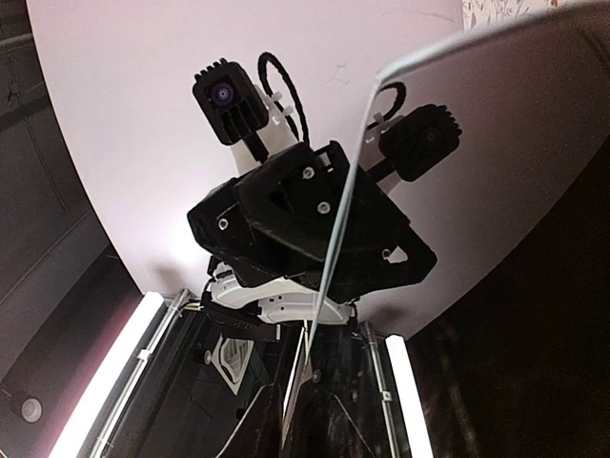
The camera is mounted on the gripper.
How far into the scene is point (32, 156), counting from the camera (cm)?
205.6 centimetres
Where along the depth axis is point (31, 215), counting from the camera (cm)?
204.8 centimetres
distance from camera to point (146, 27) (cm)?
50.3 centimetres
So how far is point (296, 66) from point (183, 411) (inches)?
156.0 inches
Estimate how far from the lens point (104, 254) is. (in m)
2.665 metres
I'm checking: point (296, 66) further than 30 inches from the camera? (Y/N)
N
